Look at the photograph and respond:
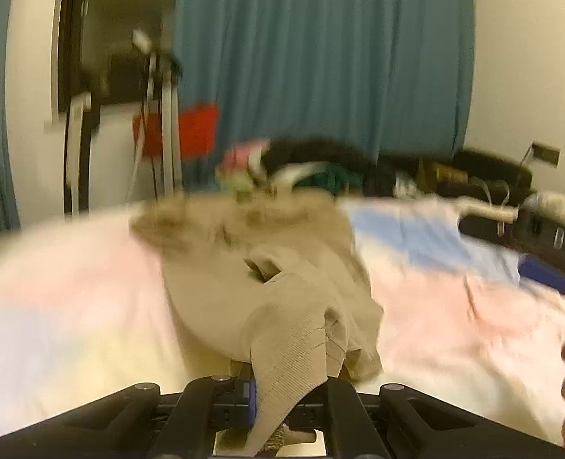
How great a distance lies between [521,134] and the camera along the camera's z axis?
154.0 cm

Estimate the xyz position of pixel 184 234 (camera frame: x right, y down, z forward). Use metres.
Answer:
(-0.160, 0.007, 0.552)

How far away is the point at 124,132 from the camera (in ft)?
5.149

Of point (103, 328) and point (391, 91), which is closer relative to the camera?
point (103, 328)

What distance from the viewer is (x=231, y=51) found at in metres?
1.531

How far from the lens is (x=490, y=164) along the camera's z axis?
167.2 centimetres

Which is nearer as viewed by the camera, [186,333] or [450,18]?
[186,333]

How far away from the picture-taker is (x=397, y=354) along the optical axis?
0.370 meters

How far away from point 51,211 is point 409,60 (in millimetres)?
2162

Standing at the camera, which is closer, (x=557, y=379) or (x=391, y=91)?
(x=557, y=379)

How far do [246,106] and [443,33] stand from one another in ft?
4.312

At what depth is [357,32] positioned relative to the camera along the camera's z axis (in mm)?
1598

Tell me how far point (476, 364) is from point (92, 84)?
200.5 centimetres

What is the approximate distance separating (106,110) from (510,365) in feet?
6.000

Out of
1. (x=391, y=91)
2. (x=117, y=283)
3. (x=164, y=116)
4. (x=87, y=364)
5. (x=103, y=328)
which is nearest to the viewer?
(x=87, y=364)

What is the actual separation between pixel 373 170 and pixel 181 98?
0.941m

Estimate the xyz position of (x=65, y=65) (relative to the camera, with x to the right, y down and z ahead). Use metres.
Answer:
(-1.159, -0.949, 1.456)

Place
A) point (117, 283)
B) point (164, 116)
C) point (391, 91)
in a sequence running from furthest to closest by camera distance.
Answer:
point (391, 91) > point (164, 116) > point (117, 283)

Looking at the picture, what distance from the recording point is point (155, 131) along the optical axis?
3.756 feet

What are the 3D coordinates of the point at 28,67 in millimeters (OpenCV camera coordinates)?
(-1322, -932, 1315)

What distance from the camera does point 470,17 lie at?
5.483 feet

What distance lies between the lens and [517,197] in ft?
4.411

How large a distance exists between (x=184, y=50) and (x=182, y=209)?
118.2 cm
